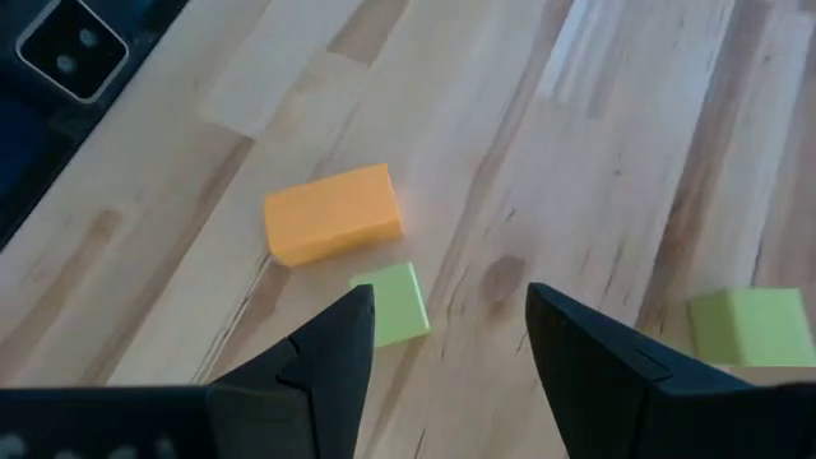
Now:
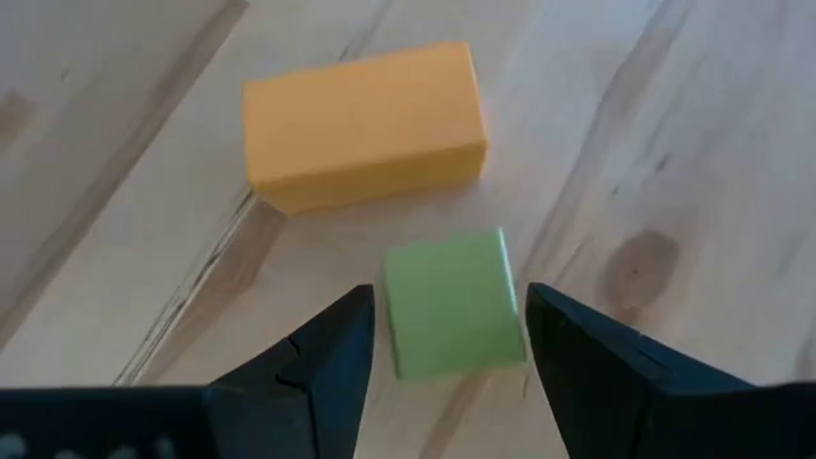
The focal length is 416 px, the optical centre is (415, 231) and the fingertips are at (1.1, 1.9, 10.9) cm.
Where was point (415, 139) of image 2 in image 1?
[360, 221]
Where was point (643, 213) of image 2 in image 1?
[501, 245]
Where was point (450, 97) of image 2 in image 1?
[377, 197]
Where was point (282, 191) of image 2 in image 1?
[289, 254]
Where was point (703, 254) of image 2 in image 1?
[538, 265]
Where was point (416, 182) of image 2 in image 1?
[364, 243]
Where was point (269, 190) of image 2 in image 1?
[282, 254]
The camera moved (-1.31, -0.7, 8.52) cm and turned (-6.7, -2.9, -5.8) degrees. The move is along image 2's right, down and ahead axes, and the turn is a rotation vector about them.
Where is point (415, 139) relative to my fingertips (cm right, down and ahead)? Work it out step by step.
In image 1: (360, 221)
Lens distortion: small
Without the rotation = (360, 221) rotated by (6.7, 2.9, 5.8) degrees = (385, 168)
Disparity in x = 385 - 415 = -30 px
Pixels from centre = 385 - 415 = -30 px
Depth = (focal length * move right - pixels from centre * move ahead) / disparity = (416 * (-1.31) - (-30) * 8.52) / (-30) = (-544.96 - (-255.6)) / (-30) = -289.36 / (-30) = 9.6 cm
Right of the camera = (x - centre x) * depth / focal length = (415 - 415) * 9.6 / 416 = 0.0 cm
Down from the camera = (y - centre y) * depth / focal length = (139 - 231) * 9.6 / 416 = -2.1 cm
Offset = (right, down, depth) - fingertips = (0.0, -2.1, 9.6) - (1.1, 1.9, 10.9) = (-1.1, -4.0, -1.3) cm
Would closing now pinch that exact spot? no
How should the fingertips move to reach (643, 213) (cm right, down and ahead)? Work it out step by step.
In image 1: (501, 245)
Lens distortion: small
Without the rotation = (501, 245) rotated by (6.7, 2.9, 5.8) degrees = (524, 206)
Disparity in x = 524 - 643 = -119 px
Pixels from centre = 524 - 415 = 109 px
Depth = (focal length * move right - pixels from centre * move ahead) / disparity = (416 * (-1.31) - 109 * 8.52) / (-119) = (-544.96 - 928.68) / (-119) = -1473.64 / (-119) = 12.4 cm
Right of the camera = (x - centre x) * depth / focal length = (643 - 415) * 12.4 / 416 = 6.8 cm
Down from the camera = (y - centre y) * depth / focal length = (213 - 231) * 12.4 / 416 = -0.5 cm
Offset = (right, down, depth) - fingertips = (6.8, -0.5, 12.4) - (1.1, 1.9, 10.9) = (5.7, -2.4, 1.5) cm
Would closing now pinch that exact spot? no
